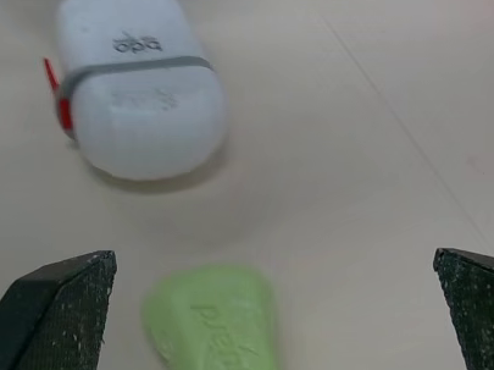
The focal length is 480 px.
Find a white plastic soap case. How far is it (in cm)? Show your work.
Pixel: (146, 123)
Edge pixels: (73, 90), (208, 66)
Apparent size = sqrt((208 - 73)**2 + (90 - 66)**2) = 137 px
True size ~ 6.0 cm
Distance = focal length * true size / apparent size = 480 * 6.0 / 137 = 21.0 cm
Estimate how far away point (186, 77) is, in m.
0.210
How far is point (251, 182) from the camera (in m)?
0.232
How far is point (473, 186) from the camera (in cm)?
24.9
